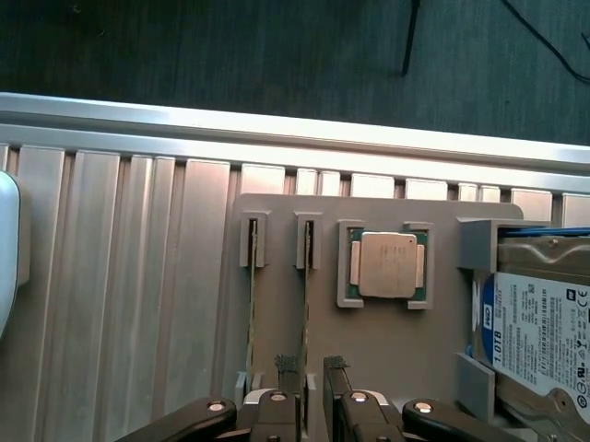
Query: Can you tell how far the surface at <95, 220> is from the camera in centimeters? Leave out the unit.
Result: 26.0
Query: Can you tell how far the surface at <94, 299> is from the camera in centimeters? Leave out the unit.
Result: 25.8
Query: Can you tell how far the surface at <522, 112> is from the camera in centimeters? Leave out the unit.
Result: 114.3
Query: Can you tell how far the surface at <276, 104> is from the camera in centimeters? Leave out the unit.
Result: 110.1
